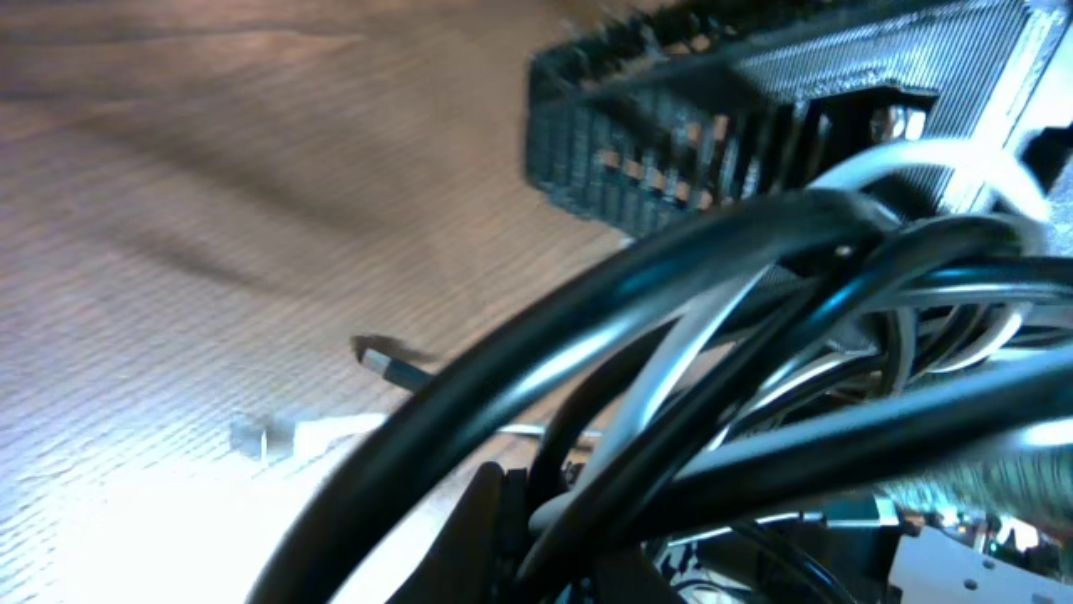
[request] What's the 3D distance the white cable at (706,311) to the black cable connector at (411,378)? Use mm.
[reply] 228 millimetres
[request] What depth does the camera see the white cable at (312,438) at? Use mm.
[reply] 254 millimetres
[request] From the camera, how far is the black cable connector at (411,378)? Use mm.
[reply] 279 millimetres
